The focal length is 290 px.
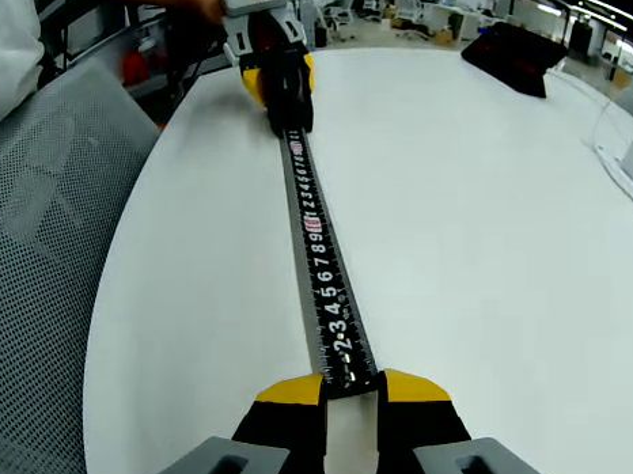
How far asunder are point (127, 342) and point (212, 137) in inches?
9.03

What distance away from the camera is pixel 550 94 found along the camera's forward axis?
37.9 cm

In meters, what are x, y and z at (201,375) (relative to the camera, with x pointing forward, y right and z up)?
(0.135, -0.064, -0.075)

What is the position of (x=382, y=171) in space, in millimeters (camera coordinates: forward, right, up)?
(230, 54, 54)

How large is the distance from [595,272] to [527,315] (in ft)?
0.293

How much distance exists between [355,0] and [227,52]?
5.422 meters

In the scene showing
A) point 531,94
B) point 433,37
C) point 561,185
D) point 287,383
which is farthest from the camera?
point 433,37

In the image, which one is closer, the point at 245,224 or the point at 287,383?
the point at 287,383

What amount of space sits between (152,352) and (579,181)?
409 mm

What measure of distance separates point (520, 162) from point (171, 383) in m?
0.344

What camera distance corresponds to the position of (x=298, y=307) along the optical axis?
15.9 centimetres

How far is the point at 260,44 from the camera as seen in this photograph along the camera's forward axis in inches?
12.11

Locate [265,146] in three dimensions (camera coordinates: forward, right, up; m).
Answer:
(0.270, -0.052, 0.089)

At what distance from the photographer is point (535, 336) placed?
0.414 feet

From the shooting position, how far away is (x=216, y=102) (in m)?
0.367

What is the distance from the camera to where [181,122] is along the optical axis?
337 millimetres

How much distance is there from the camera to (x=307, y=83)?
255 millimetres

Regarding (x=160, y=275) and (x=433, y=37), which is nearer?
(x=160, y=275)

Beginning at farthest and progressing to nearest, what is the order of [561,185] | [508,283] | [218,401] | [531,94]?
[531,94] > [561,185] > [508,283] > [218,401]

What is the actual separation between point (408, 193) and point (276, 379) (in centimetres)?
16.0

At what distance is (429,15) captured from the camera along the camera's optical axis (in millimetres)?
3006

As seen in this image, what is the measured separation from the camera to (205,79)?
463 mm

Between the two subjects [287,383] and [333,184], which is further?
[333,184]
